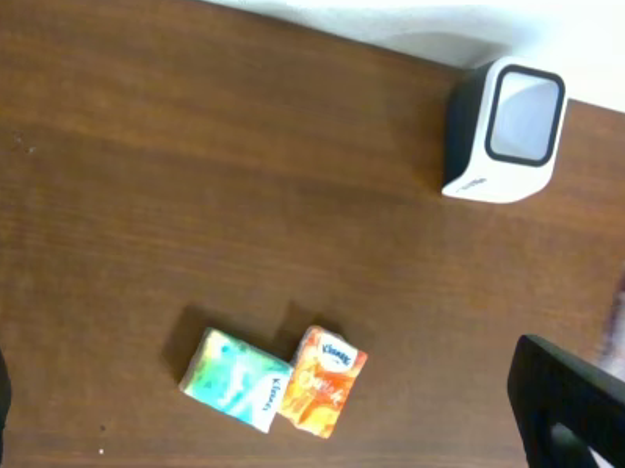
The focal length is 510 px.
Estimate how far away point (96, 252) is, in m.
0.411
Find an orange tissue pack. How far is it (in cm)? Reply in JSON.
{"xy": [329, 360], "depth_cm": 41.3}
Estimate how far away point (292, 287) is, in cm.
44.9
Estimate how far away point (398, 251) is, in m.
0.484
